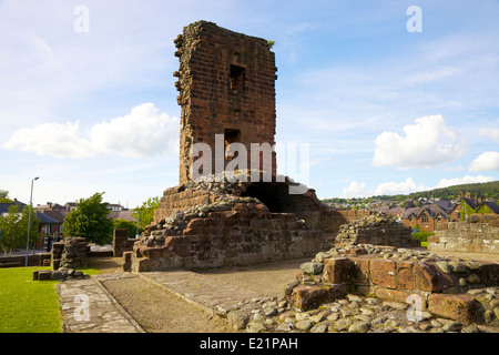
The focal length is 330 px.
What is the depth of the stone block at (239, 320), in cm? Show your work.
Opposite edges: (226, 318), (250, 318)
Actual span ≈ 24.3 cm
Span in the image = 250 − 226 = 24 px
Depth = focal length × actual span / span in the image = 330 × 24.3 / 24 = 334.1 cm
